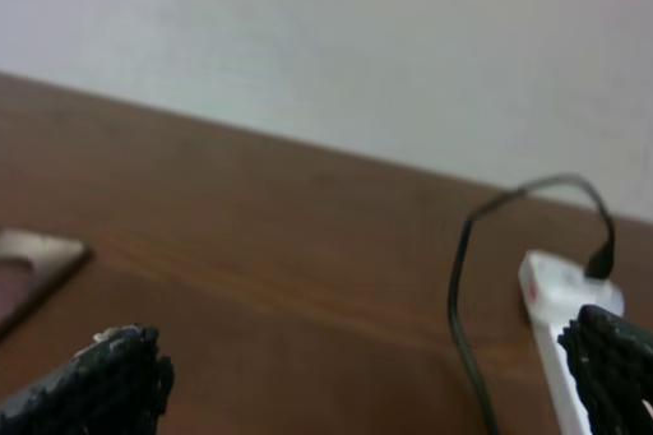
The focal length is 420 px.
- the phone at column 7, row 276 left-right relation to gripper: left
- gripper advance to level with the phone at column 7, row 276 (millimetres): 186
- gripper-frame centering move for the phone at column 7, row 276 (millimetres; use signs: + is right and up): -262, -108
